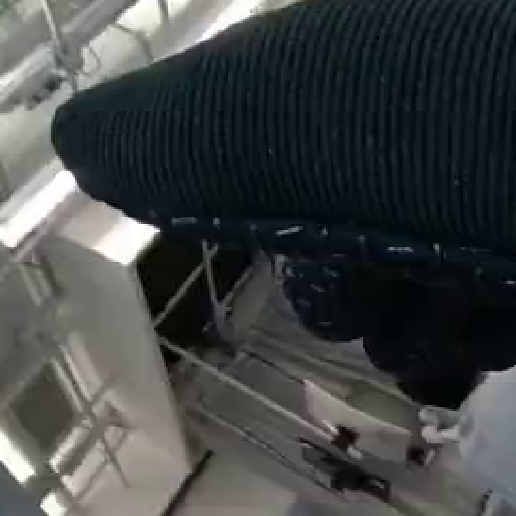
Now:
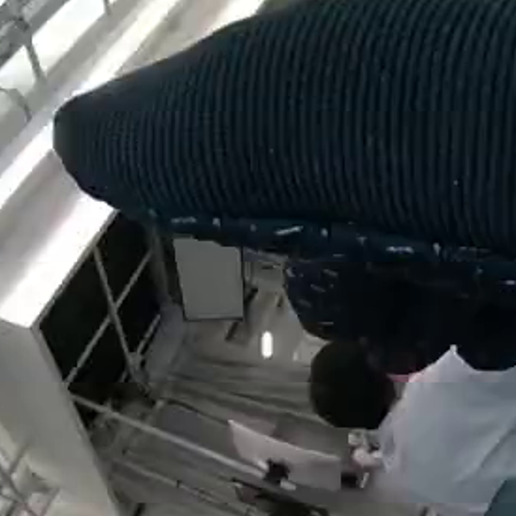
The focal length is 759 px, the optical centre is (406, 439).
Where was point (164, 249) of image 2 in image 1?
hidden
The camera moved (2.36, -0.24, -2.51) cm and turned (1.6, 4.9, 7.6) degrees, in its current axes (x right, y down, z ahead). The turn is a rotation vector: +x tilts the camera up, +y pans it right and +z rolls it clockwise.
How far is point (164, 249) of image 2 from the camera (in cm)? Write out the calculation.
Same point in image 1: hidden, so can't triangulate
Depth by eye ~ 477.2 cm
